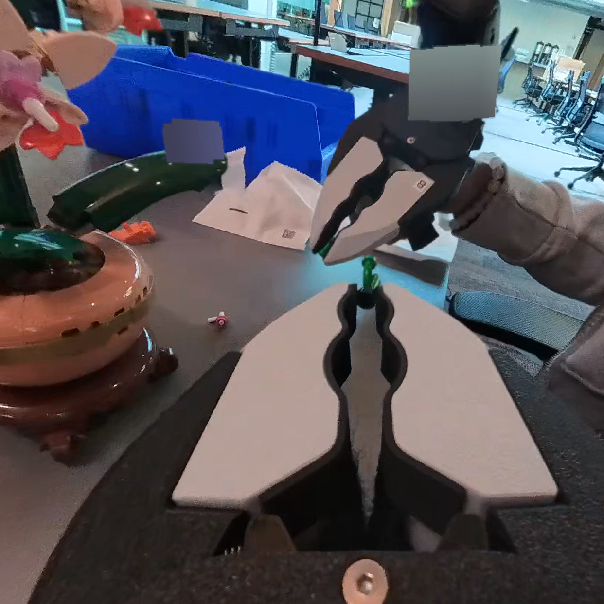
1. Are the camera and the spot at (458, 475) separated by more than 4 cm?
yes
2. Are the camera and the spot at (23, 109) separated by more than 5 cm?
yes
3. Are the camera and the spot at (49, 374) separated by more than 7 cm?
yes
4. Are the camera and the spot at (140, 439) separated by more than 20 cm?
no
